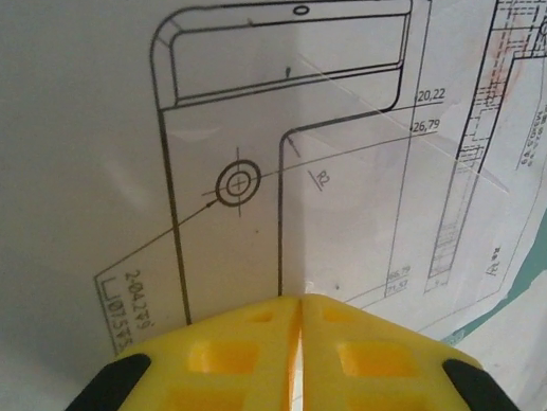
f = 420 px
the drawing sheet seen at (272, 145) distance to camera ... 0.075 metres
pixel (490, 362) distance to camera ... 0.192 metres
pixel (430, 137) distance to camera ... 0.095 metres
pixel (473, 299) distance to camera ... 0.149 metres
